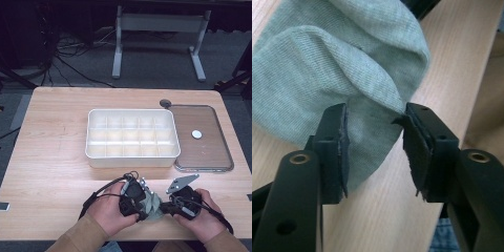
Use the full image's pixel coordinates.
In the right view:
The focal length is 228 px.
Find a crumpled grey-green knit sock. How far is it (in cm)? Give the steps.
Location: (348, 68)
Edges: (267, 24), (401, 113)
Size in pixels = sqrt((401 - 267)^2 + (113 - 24)^2) = 161 px
True size ≈ 6.8 cm
Distance from the camera = focal length * true size / size in pixels = 228 * 6.8 / 161 = 9.6 cm
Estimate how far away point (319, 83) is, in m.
0.094
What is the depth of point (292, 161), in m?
0.071
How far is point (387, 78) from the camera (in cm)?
9.4
